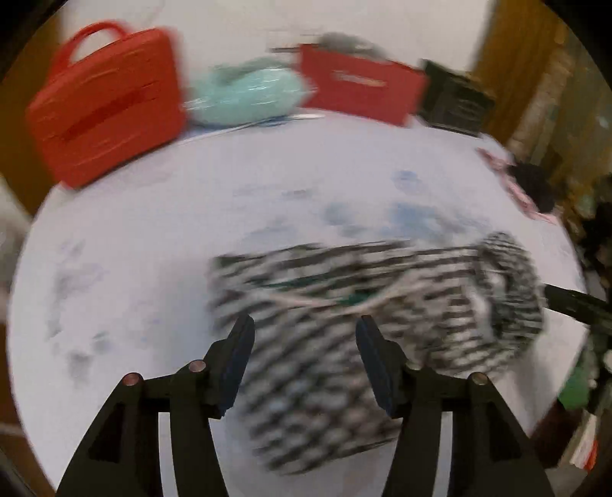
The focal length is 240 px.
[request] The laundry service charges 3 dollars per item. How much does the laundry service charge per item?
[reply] It charges 3 dollars per item.
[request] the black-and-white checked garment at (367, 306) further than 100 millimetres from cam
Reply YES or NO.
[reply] YES
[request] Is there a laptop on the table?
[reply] No, there isn't.
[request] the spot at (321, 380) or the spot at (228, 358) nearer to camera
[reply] The spot at (228, 358)
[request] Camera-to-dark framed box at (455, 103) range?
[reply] 431 millimetres
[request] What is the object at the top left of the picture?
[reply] It is a red case with a handle on top.
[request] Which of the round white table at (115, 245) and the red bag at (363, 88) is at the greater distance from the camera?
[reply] The red bag
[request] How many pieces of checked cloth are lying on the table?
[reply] There is one piece of checked cloth on the table.
